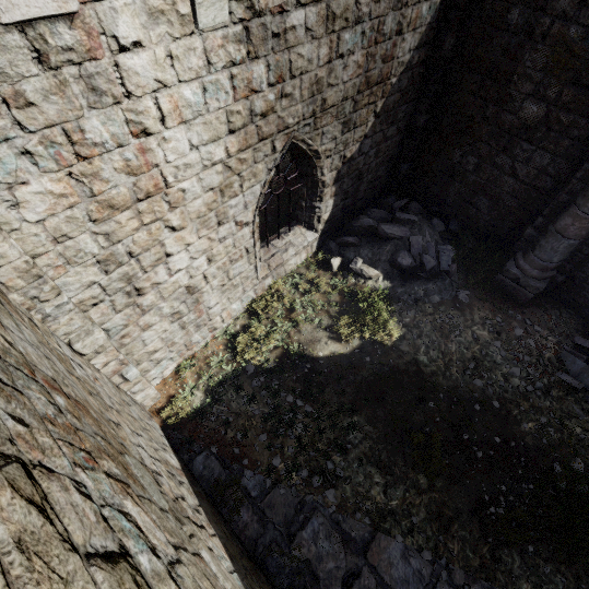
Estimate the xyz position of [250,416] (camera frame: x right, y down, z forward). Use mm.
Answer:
(-869, 2486, 7330)

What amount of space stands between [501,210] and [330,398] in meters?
6.28

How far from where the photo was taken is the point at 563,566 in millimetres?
6141

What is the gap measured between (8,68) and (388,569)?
27.3ft

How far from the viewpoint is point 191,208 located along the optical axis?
17.4 ft

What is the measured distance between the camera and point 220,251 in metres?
6.56

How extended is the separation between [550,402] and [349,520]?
16.7ft

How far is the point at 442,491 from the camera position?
6.75 metres

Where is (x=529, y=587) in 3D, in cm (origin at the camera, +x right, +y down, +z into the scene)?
(408, 506, 602)

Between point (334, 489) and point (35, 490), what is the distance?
6482 millimetres

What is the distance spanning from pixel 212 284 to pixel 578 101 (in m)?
7.91

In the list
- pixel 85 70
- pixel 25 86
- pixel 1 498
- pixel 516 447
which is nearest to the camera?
pixel 1 498

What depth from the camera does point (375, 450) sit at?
7.11m

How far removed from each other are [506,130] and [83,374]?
9.08 meters

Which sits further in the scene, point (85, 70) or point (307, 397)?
point (307, 397)

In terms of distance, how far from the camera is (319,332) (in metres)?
8.40

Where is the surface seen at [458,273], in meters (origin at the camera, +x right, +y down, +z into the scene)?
(4.47, -0.58, 9.22)

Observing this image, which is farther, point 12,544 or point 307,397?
point 307,397

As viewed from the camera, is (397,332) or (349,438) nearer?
(349,438)

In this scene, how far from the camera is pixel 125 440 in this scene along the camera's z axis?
3.95 metres

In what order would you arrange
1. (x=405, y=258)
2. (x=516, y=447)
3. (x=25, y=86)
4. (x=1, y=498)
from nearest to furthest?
(x=1, y=498) → (x=25, y=86) → (x=516, y=447) → (x=405, y=258)

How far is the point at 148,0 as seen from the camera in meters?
3.25

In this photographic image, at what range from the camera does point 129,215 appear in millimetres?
4605
